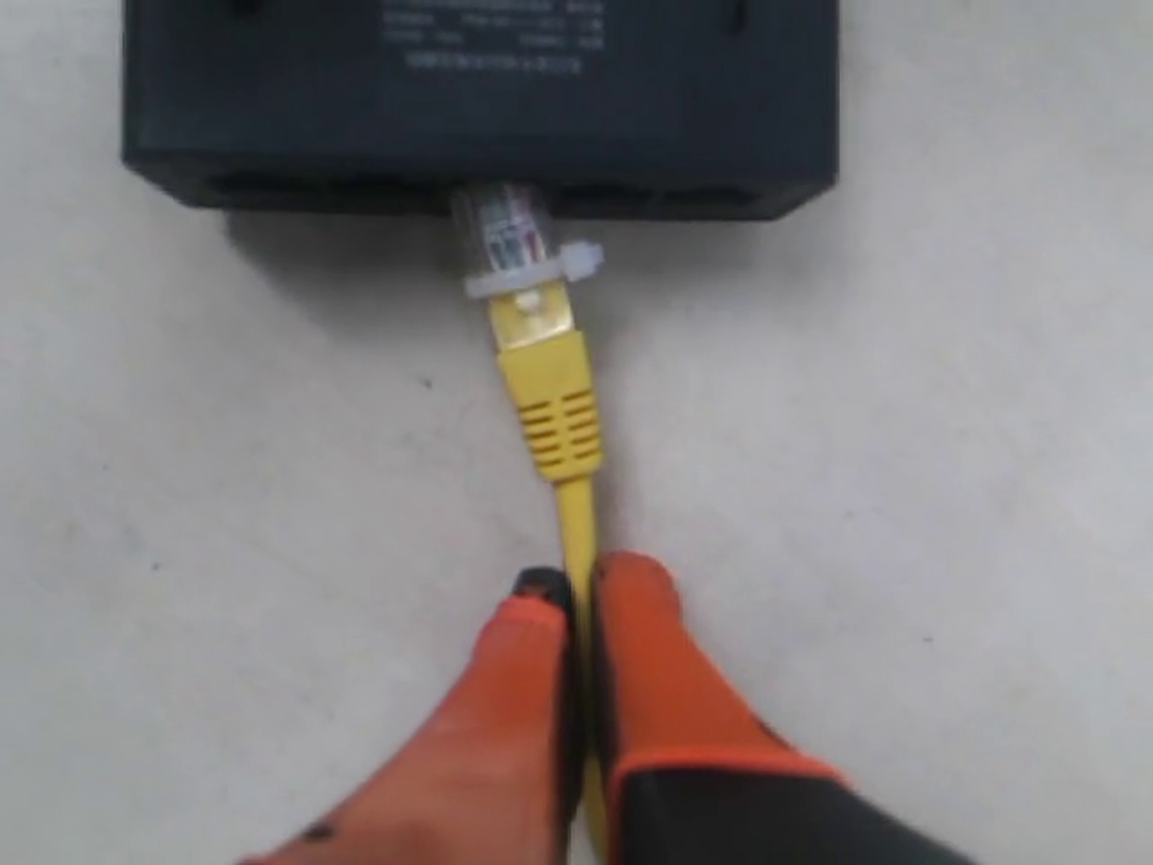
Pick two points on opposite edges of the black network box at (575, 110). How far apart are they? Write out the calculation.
True span ≈ 8.0 cm
Endpoints: (121, 110), (838, 110)
Span in the image = 838 - 121 = 717 px
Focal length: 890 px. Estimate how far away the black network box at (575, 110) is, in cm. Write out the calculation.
Distance from the camera = focal length · true span / span in the image = 890 · 8.0 / 717 = 9.9 cm
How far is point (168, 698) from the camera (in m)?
0.132
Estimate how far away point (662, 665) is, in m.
0.089
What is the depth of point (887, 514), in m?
0.145
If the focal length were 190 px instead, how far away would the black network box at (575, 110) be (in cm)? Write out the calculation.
Distance from the camera = focal length · true span / span in the image = 190 · 8.0 / 717 = 2.1 cm
